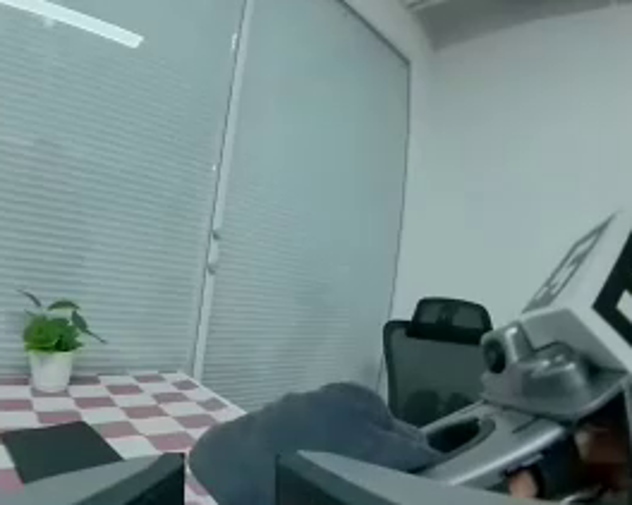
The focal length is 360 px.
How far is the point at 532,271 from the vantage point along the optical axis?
1.63 meters

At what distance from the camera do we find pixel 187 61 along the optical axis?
1.01 m

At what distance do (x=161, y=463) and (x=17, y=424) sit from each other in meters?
0.62

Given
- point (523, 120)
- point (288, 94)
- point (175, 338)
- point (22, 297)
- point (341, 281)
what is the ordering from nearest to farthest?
point (22, 297) → point (175, 338) → point (288, 94) → point (341, 281) → point (523, 120)

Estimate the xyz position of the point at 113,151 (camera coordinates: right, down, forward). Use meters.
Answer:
(-0.526, -0.281, 0.849)

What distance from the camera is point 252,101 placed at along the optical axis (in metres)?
1.20

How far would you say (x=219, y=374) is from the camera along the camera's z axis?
1102 mm

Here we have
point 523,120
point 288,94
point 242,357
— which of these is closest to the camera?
point 242,357

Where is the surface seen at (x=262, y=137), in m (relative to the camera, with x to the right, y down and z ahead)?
(-0.178, -0.404, 1.230)

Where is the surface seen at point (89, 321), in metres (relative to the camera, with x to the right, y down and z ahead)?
(-0.582, 0.177, 0.803)

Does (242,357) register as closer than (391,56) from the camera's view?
Yes

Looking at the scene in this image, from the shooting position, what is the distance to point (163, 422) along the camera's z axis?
2.014 ft

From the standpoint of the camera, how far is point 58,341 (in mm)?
632

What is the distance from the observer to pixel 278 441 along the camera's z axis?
0.438 feet

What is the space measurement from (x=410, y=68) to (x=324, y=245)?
1.28m

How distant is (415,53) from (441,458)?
236.8cm

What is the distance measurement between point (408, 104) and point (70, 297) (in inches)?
76.01

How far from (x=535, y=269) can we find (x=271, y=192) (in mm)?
1262

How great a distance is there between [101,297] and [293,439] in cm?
88.7

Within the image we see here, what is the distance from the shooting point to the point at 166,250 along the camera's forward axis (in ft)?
3.19

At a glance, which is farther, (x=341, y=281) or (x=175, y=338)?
(x=341, y=281)

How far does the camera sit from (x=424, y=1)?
1.96m

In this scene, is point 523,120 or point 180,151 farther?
point 523,120
